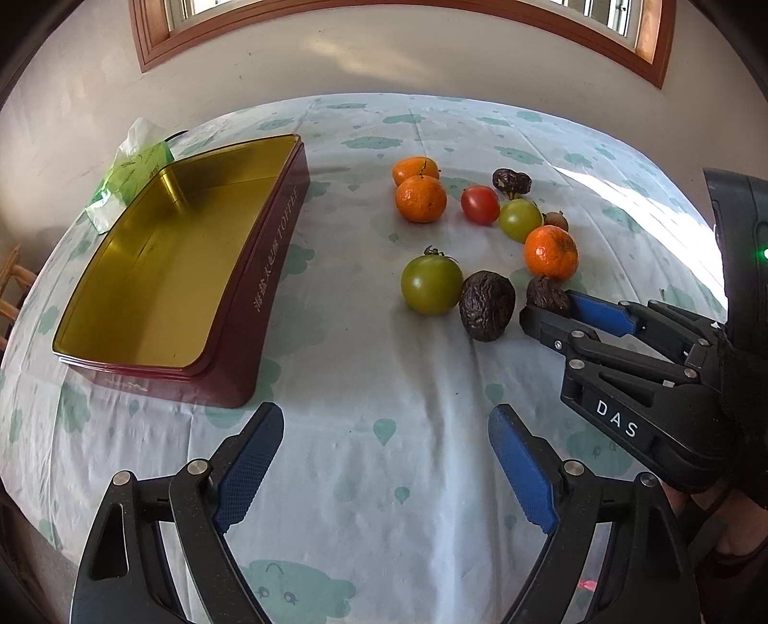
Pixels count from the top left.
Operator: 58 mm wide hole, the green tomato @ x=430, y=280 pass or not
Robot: yes
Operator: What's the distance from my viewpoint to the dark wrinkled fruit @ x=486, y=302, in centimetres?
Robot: 14.9 cm
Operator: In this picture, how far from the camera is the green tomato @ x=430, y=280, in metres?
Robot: 0.162 m
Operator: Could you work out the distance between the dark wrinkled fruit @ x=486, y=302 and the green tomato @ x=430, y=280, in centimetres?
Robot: 3.3 cm
